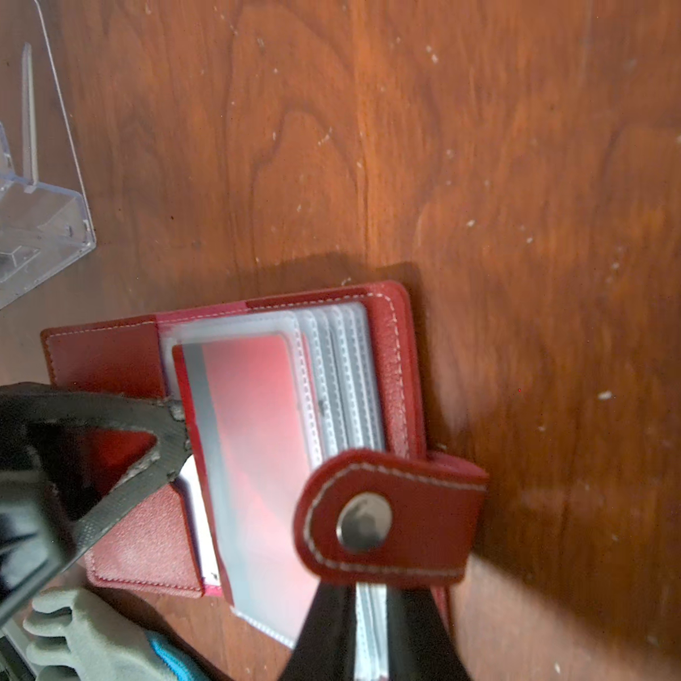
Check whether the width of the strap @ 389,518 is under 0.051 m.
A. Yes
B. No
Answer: A.
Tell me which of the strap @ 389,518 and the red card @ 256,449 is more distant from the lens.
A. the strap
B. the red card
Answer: B.
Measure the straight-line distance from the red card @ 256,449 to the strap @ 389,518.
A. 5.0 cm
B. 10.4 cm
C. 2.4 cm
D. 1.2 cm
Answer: A.
